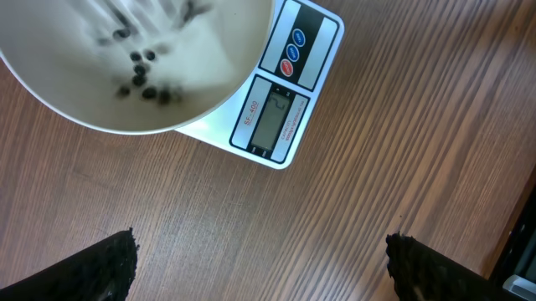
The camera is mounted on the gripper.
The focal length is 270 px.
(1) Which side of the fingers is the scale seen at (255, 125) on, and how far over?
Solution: 12 mm left
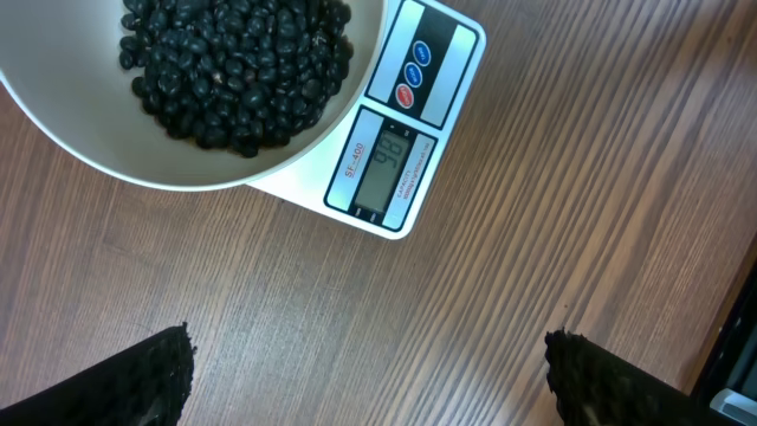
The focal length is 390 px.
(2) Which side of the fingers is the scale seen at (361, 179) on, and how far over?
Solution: 12 mm left
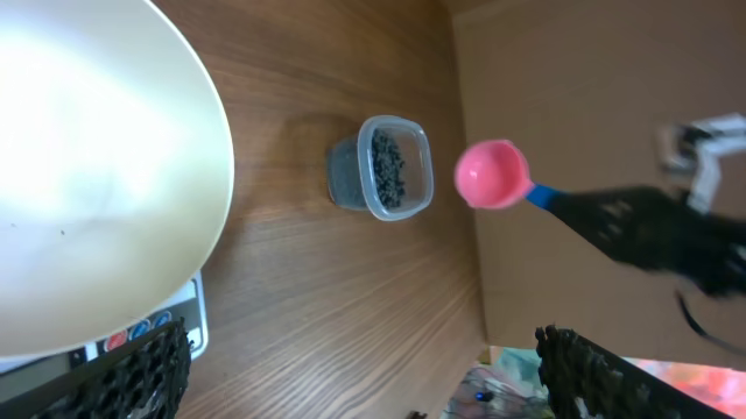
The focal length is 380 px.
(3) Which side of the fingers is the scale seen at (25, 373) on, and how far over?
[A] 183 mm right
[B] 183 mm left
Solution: B
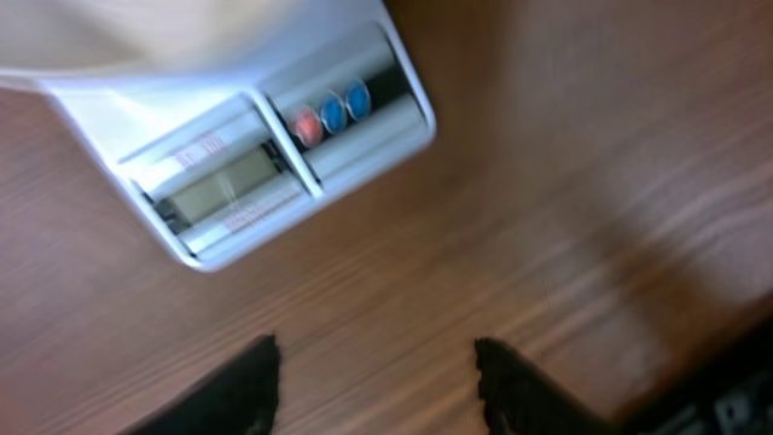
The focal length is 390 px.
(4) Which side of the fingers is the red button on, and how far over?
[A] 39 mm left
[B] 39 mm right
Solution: A
